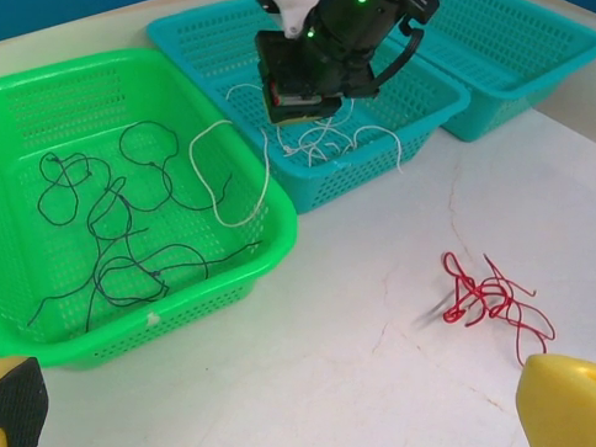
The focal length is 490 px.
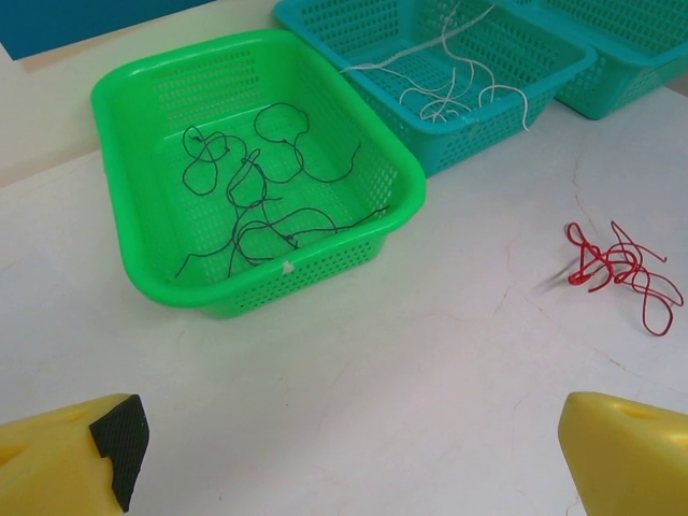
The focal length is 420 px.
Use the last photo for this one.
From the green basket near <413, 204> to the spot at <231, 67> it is 34.5 cm.
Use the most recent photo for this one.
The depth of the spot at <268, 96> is 58.4 cm.
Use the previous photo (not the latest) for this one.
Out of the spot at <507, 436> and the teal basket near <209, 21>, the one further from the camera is the teal basket near <209, 21>.
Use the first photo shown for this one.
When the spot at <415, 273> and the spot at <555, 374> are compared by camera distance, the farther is the spot at <415, 273>.
